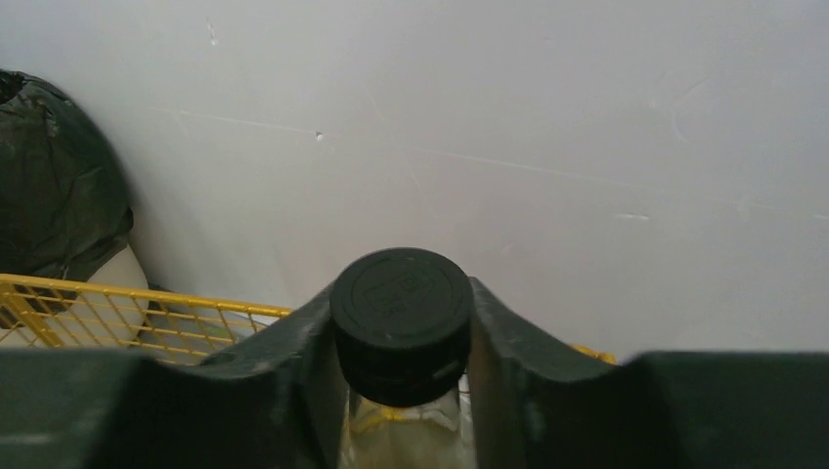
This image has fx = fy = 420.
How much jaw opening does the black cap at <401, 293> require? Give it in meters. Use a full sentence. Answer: The black cap at <401, 293> has a width of 0.032 m.
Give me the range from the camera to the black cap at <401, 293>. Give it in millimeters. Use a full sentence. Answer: Seen from the camera, the black cap at <401, 293> lies at a depth of 106 mm.
